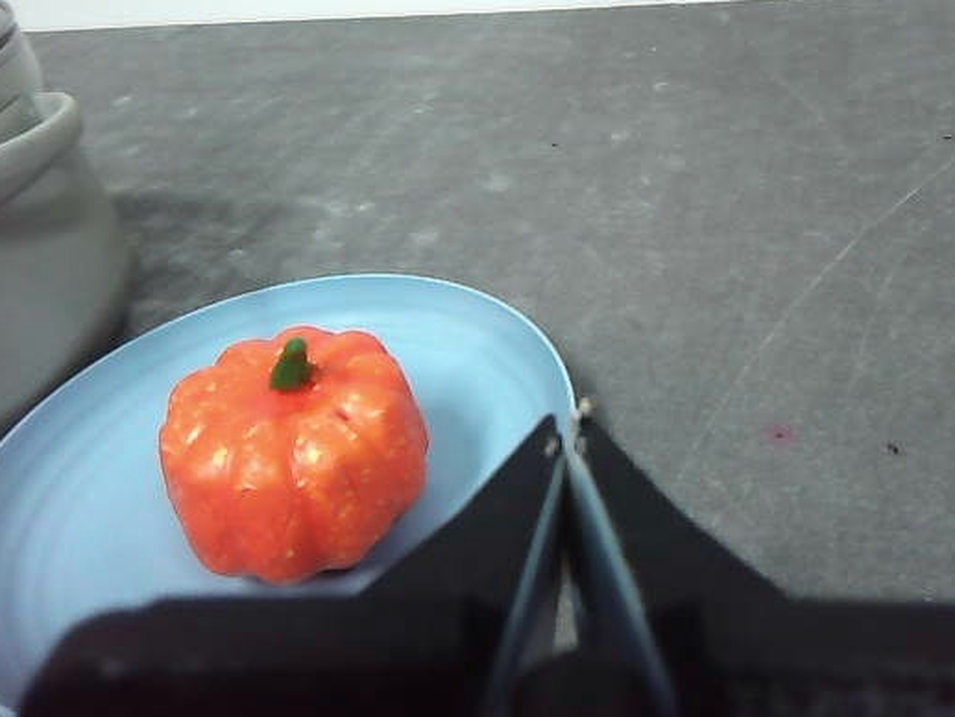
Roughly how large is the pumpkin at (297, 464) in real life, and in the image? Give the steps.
Physical span ≈ 7.5 cm
Edge pixels: (263, 340), (327, 568)
Span in pixels = √((327 − 263)² + (568 − 340)²) = 237 px
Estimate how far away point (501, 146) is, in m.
0.513
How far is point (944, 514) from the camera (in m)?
0.257
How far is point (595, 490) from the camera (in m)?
0.100
